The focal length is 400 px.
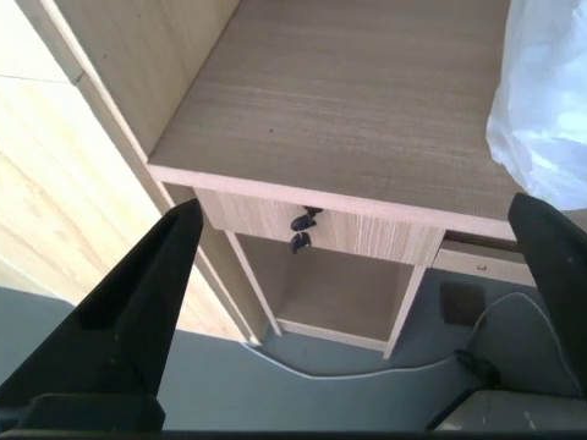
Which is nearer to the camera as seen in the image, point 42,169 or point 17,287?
point 42,169

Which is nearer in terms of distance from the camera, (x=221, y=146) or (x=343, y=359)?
(x=221, y=146)

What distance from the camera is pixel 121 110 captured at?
1.250 ft

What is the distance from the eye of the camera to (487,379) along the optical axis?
92.9 cm

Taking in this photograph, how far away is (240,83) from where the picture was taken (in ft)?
1.602

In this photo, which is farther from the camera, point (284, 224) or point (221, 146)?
point (284, 224)

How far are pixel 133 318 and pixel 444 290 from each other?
1.089 meters

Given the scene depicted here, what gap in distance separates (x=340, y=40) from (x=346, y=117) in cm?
14.4

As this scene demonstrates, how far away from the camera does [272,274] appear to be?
83.3 cm

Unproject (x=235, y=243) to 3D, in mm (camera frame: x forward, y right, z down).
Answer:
(625, -90, 38)

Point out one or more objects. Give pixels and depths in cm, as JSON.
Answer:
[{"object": "key", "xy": [303, 224], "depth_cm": 43.7}]

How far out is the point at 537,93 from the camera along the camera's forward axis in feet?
0.995

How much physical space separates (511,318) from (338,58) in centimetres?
85.9

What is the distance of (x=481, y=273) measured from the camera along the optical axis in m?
0.483

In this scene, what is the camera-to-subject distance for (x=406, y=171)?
0.397 meters

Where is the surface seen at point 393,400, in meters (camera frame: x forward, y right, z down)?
(0.937, 0.243, 0.441)

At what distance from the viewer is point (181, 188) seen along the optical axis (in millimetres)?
501

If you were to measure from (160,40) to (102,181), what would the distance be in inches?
6.62
